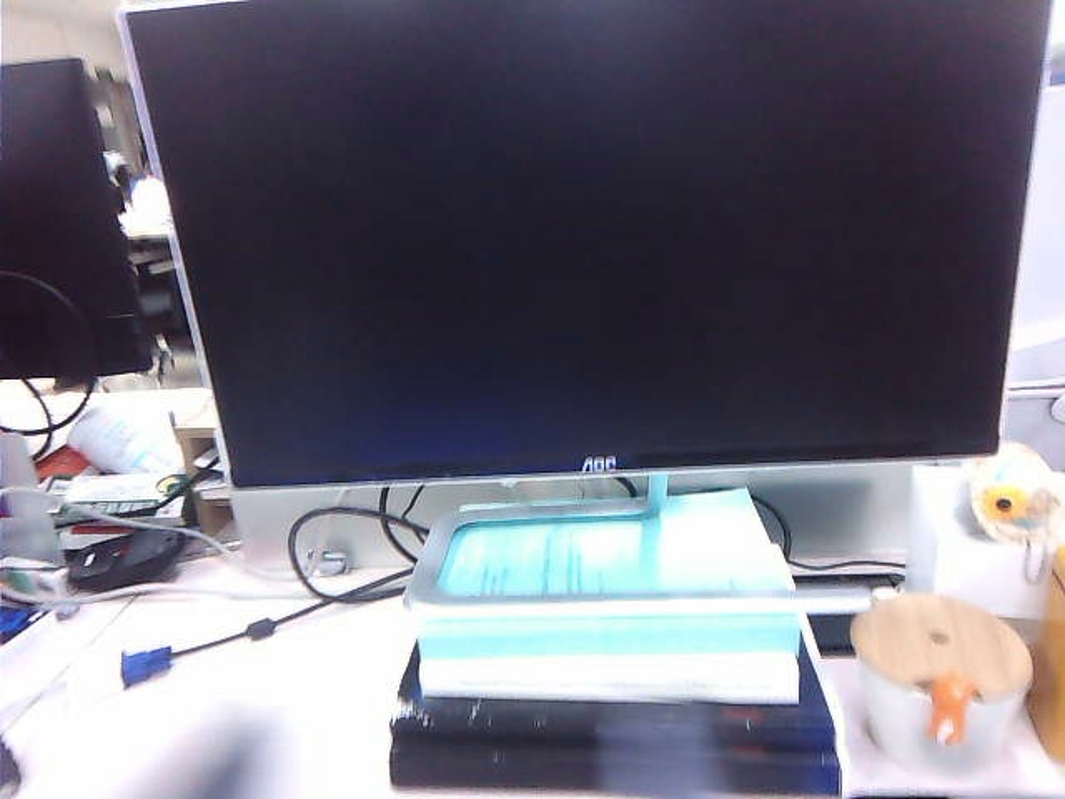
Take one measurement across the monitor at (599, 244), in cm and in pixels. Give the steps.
Actual size ≈ 52.0 cm
Opposite edges: (180, 244), (1019, 244)
Size in pixels = 1019 − 180 = 839 px
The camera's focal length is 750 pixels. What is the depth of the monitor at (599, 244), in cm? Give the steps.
Distance = focal length × actual size / size in pixels = 750 × 52.0 / 839 = 46.5 cm
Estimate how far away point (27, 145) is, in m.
0.76
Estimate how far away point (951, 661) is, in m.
0.47
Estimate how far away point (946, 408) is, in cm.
49.7
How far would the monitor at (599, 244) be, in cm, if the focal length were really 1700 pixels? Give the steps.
Distance = focal length × actual size / size in pixels = 1700 × 52.0 / 839 = 105.4 cm
